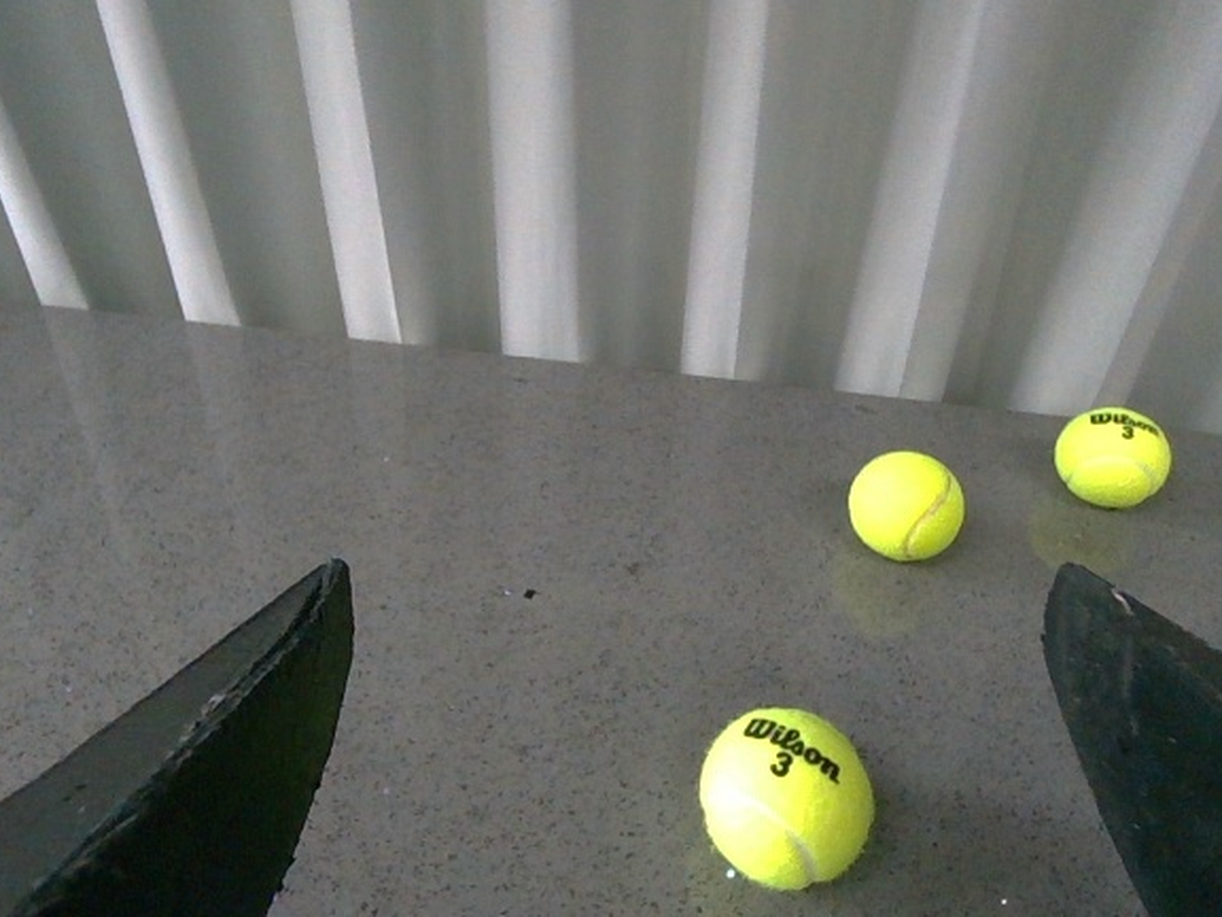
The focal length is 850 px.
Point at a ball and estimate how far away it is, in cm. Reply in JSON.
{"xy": [788, 799], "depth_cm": 32.2}
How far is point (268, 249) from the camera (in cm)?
74.3
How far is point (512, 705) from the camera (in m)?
0.418
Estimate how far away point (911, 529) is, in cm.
49.4
